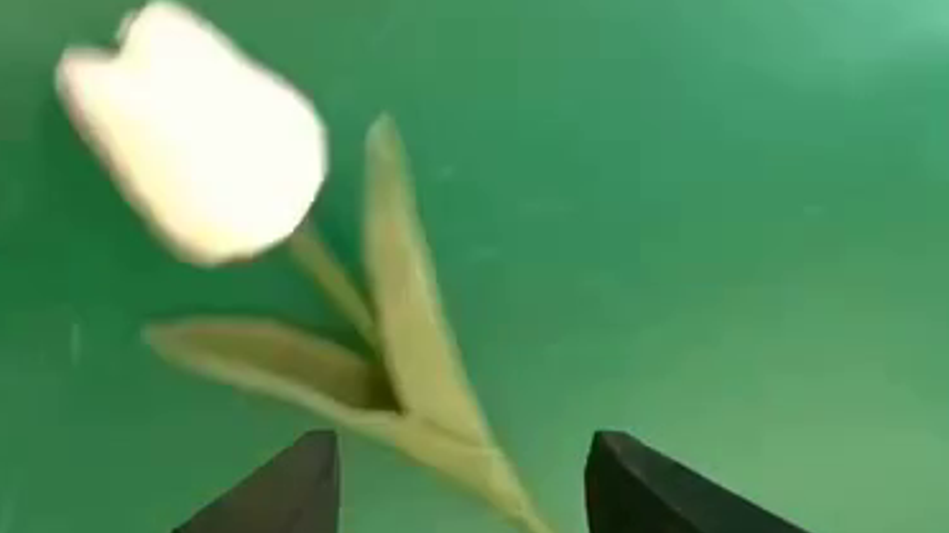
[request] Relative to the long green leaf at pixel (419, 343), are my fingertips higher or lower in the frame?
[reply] lower
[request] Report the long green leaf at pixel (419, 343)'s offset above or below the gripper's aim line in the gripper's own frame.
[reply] down by 0.024 meters
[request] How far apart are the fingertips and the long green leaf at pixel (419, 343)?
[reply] ~0.108 meters
